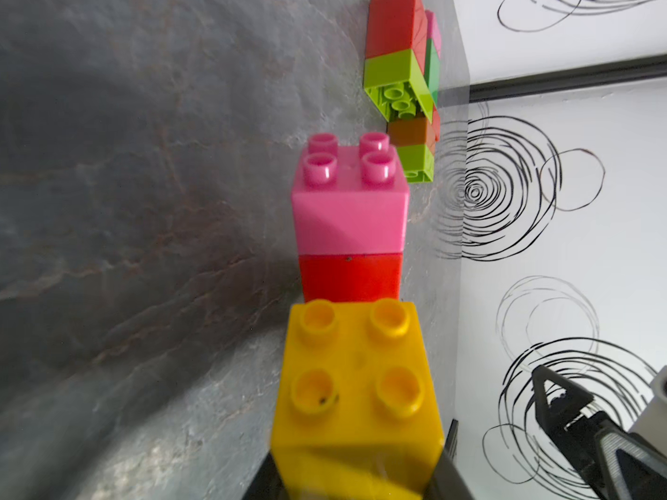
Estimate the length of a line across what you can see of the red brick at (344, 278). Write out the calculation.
Physical span: about 3.2 cm
Endpoints: (301, 279), (400, 277)
Span in pixels = sqrt((400 - 301)^2 + (279 - 277)^2) = 99 px
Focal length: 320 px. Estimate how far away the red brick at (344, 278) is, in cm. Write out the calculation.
Distance = focal length * physical span / span in pixels = 320 * 3.2 / 99 = 10.3 cm
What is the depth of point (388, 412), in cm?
6.4
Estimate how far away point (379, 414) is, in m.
0.065
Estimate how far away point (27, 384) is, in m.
0.065
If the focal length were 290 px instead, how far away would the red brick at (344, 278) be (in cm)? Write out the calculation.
Distance = focal length * physical span / span in pixels = 290 * 3.2 / 99 = 9.4 cm
